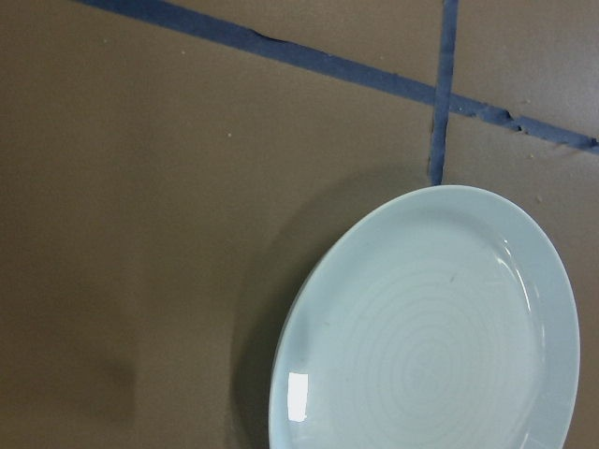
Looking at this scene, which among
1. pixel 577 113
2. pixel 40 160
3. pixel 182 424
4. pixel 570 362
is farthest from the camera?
pixel 577 113

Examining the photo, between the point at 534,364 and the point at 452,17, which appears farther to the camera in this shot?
the point at 534,364

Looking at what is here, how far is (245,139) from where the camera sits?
0.18 m

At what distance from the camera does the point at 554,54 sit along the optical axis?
10.16 inches

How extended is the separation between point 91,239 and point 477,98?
0.20 m

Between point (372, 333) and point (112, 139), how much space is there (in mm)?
138

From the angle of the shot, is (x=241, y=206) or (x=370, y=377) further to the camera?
(x=370, y=377)

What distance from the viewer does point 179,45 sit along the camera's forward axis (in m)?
0.17

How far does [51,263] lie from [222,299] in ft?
0.20

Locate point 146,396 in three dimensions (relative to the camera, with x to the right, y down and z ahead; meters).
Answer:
(-0.058, 0.064, 0.164)

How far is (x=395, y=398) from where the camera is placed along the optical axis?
210 millimetres

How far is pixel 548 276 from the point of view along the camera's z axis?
240 mm

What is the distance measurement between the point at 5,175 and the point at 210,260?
7.5 cm

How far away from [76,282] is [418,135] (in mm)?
165

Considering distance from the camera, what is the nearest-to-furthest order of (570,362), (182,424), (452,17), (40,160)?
(40,160), (182,424), (452,17), (570,362)

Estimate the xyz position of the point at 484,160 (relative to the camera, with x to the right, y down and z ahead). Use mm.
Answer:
(100, -36, 236)

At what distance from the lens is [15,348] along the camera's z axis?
14.6cm

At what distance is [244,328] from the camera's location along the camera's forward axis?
0.592 feet

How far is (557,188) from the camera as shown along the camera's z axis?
262mm

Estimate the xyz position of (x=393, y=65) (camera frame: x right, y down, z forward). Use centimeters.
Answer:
(4.5, -7.8, 20.9)

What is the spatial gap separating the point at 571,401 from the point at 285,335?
0.599ft

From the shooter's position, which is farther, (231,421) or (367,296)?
(367,296)

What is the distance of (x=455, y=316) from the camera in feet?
0.74
